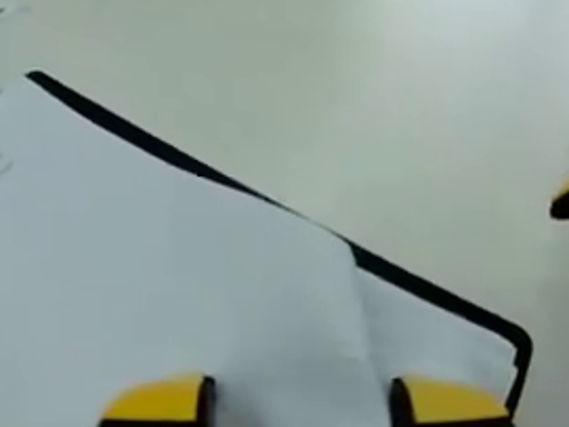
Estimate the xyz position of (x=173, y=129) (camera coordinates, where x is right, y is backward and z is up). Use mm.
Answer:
(-58, -222, 43)

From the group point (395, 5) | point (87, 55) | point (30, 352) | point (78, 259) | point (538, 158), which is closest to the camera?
point (30, 352)

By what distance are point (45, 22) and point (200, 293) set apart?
0.983 ft

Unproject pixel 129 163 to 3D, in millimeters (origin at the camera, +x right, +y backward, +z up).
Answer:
(-71, -191, 22)

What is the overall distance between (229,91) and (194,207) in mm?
100

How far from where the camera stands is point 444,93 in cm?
26.9

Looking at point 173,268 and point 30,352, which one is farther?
point 173,268

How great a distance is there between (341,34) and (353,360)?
0.840 feet

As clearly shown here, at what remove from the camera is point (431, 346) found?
13.9cm

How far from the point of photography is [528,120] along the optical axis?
0.257m

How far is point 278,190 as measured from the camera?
199mm

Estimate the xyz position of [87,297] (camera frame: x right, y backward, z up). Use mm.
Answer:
(-69, -143, -30)

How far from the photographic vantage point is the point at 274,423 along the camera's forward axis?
117 mm

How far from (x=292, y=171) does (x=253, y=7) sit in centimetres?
20.0

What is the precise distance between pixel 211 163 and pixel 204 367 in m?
0.106

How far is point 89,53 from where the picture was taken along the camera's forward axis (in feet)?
0.893

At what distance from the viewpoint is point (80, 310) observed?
14.0cm

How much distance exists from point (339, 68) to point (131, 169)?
6.15 inches

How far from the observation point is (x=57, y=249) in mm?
156

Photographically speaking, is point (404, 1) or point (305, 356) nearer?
point (305, 356)

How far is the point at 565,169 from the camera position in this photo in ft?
0.744

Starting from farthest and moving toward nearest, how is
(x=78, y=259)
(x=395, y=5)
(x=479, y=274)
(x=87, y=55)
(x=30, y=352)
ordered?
1. (x=395, y=5)
2. (x=87, y=55)
3. (x=479, y=274)
4. (x=78, y=259)
5. (x=30, y=352)
